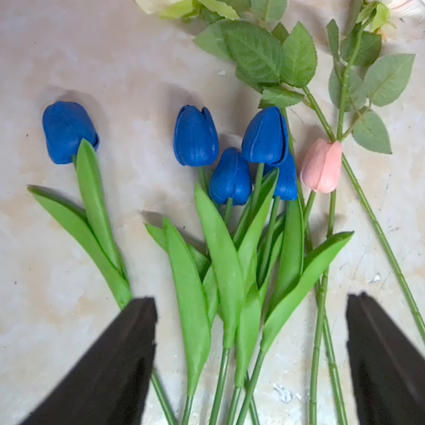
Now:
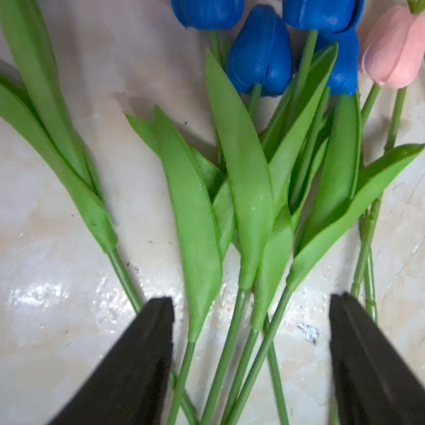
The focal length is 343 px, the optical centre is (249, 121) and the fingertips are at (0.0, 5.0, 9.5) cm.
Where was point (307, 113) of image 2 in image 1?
[260, 215]
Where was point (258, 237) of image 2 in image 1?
[235, 305]
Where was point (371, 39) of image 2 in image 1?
[305, 161]
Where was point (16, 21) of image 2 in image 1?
[87, 175]
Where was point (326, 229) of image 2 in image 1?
[284, 299]
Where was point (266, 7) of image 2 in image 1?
[232, 149]
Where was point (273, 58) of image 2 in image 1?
[237, 181]
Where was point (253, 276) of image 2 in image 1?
[233, 337]
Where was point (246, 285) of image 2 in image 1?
[228, 344]
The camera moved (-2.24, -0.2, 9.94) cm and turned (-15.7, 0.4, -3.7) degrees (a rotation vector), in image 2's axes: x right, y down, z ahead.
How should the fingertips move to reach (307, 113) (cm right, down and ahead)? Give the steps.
Same point in image 1: (260, 215)
Lens distortion: small
With the camera's turn undone = (260, 215) rotated by (15.7, -0.4, 3.7) degrees = (254, 119)
Shift in x = 254 - 307 = -53 px
Pixels from centre = 254 - 249 = 5 px
Depth = (focal length × move right - pixels from centre × move ahead) / shift = (343 × (-2.24) - 5 × 9.94) / (-53) = (-768.32 - 49.7) / (-53) = -818.02 / (-53) = 15.4 cm
Right of the camera = (x - centre x) × depth / focal length = (307 - 249) × 15.4 / 343 = 2.6 cm
Down from the camera = (y - centre y) × depth / focal length = (113 - 121) × 15.4 / 343 = -0.4 cm
Offset = (right, down, depth) - fingertips = (2.6, -0.4, 15.4) - (0.0, 5.0, 9.5) = (2.6, -5.4, 5.9) cm
Would closing now pinch that exact spot? no
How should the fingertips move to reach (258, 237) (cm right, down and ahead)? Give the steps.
Same point in image 1: (235, 305)
Lens distortion: small, but non-square pixels can throw off triangulation
Depth by eye ≈ 16.9 cm
Right of the camera ≈ 0.5 cm
Down from the camera ≈ 5.4 cm
Offset = (right, down, depth) - fingertips = (0.5, 5.4, 16.9) - (0.0, 5.0, 9.5) = (0.5, 0.4, 7.4) cm
Would closing now pinch that exact spot? no
